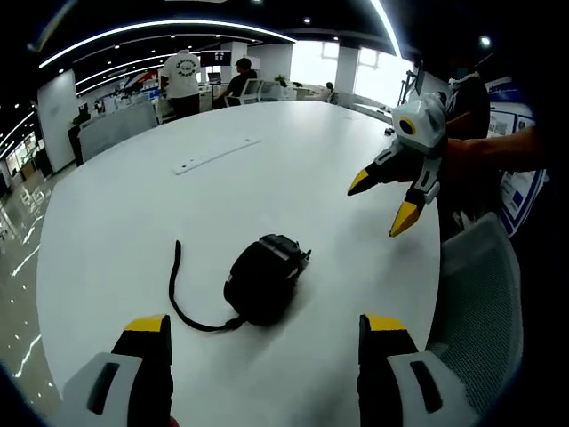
> Report the depth value at the tape measure at (265, 277). Answer in meters. No need to be exact. Answer in a sentence.
From the lens, the tape measure at (265, 277) is about 0.15 m away.
> Assess if point (196, 265) is at a larger distance from the camera than point (252, 83).
No
> Which lies at a shorter distance from the camera: point (156, 286) or point (213, 339)? Answer in a sentence.
Of point (156, 286) and point (213, 339), nearest the camera position is point (213, 339).
> How far away does point (315, 302) sit from the point where this was shot (meters)? No need to be exact. Answer in a sentence.
The distance between the lens and point (315, 302) is 0.21 m.
